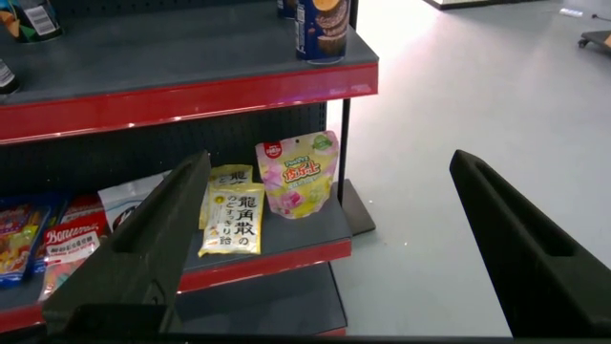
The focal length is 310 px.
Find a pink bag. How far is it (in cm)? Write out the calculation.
Position in the image: (297, 177)
Opposite edges: (264, 184), (335, 169)
Size in the image = √((335 - 264)² + (184 - 169)²) = 73 px
True size ≈ 16.0 cm
Distance from the camera = focal length × true size / size in the image = 310 × 16.0 / 73 = 67.9 cm
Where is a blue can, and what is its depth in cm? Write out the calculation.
Position in the image: (320, 29)
Opposite edges: (295, 32), (347, 32)
Size in the image = 347 - 295 = 52 px
True size ≈ 6.3 cm
Distance from the camera = focal length × true size / size in the image = 310 × 6.3 / 52 = 37.6 cm
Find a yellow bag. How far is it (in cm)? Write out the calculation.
Position in the image: (231, 216)
Opposite edges: (208, 218), (260, 222)
Size in the image = √((260 - 208)² + (222 - 218)²) = 52 px
True size ≈ 11.9 cm
Distance from the camera = focal length × true size / size in the image = 310 × 11.9 / 52 = 70.9 cm
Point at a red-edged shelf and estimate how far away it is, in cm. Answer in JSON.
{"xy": [192, 100], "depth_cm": 37.3}
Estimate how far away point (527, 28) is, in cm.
279.1
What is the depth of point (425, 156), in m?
1.70
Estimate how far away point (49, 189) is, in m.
0.78
